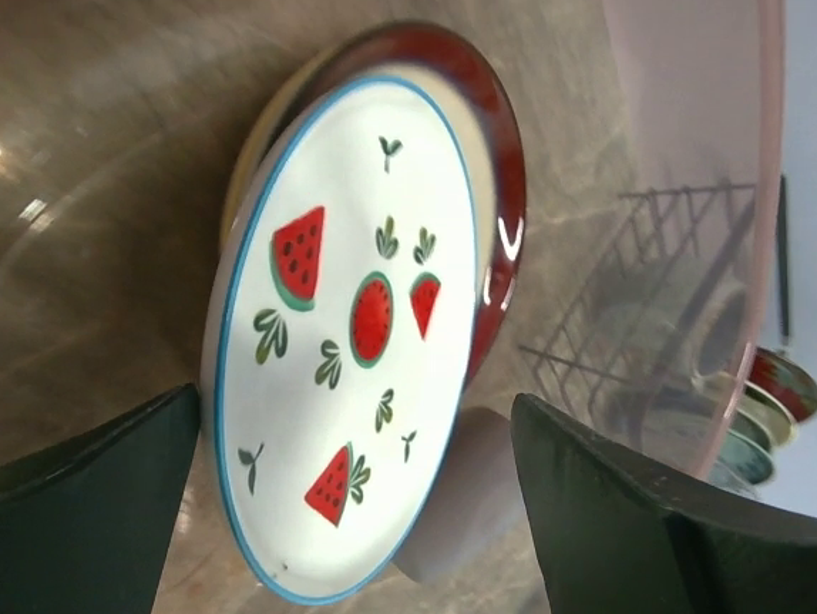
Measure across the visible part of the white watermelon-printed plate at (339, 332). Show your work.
Actual size ≈ 19.1 cm
Opposite edges: (292, 600), (384, 78)
Size in pixels = sqrt((384 - 292)^2 + (600 - 78)^2) = 530 px
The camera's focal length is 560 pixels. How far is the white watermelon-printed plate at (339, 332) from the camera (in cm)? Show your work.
Depth = focal length * actual size / size in pixels = 560 * 19.1 / 530 = 20.2 cm
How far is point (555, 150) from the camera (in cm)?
41.1
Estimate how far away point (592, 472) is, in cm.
9.2
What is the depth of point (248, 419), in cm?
17.0
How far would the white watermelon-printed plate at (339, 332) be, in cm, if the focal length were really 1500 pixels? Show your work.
Depth = focal length * actual size / size in pixels = 1500 * 19.1 / 530 = 54.1 cm
